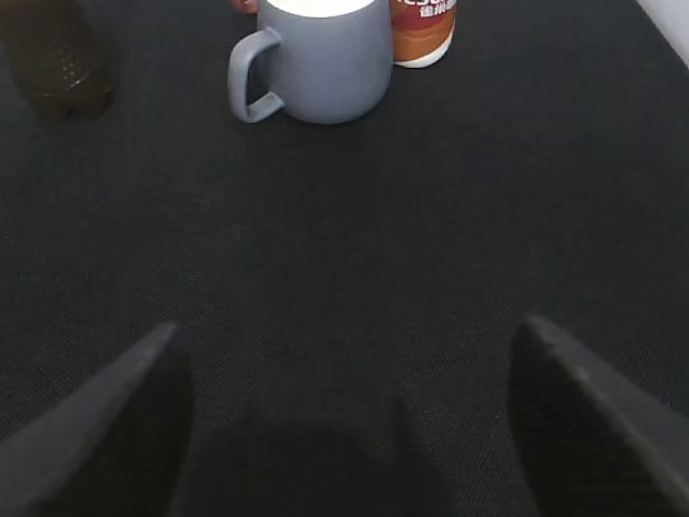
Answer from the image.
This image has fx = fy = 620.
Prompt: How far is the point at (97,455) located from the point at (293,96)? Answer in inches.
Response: ~12.4in.

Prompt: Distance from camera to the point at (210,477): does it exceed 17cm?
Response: Yep.

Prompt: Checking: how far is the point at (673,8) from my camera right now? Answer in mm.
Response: ~435mm.

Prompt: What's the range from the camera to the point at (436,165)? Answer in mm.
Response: ~362mm.

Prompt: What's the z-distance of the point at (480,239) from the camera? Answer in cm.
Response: ~33.0cm.

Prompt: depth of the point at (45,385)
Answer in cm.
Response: ~29.2cm.

